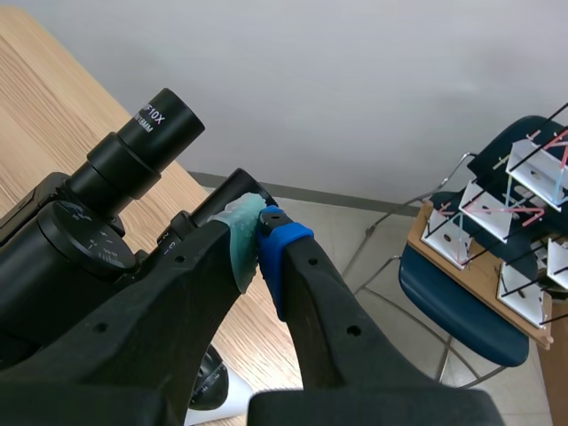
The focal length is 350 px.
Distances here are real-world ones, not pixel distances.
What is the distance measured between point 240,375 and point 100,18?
3.190 ft

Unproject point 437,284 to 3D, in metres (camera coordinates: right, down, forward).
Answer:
(0.453, 0.225, 1.061)

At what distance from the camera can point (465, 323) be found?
102.2cm

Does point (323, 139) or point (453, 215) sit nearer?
point (453, 215)

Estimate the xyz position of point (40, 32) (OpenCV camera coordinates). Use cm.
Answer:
(-47.5, -34.1, 65.2)

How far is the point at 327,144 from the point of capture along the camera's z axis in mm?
1362

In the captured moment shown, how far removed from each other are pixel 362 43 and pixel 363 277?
0.978 m

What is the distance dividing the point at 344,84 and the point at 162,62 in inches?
22.32

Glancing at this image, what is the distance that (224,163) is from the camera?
1.478 meters

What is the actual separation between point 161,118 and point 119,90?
1121 mm

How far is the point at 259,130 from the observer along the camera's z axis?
1.301 m

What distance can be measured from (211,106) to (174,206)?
0.715 meters

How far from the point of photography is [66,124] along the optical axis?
0.574m

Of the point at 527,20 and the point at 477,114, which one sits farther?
the point at 477,114

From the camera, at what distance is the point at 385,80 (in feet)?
3.603

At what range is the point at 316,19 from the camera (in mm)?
932

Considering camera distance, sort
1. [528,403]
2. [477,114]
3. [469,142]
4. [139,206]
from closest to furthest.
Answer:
[139,206], [477,114], [469,142], [528,403]

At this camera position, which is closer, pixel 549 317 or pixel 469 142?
pixel 549 317

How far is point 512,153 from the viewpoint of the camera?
2.900 ft

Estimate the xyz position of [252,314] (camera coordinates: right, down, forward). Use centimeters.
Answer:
(-5.4, 15.1, 50.8)

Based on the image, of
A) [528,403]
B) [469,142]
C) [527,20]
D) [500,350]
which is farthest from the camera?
[528,403]

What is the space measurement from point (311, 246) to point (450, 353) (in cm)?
164.8

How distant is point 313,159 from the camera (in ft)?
4.734
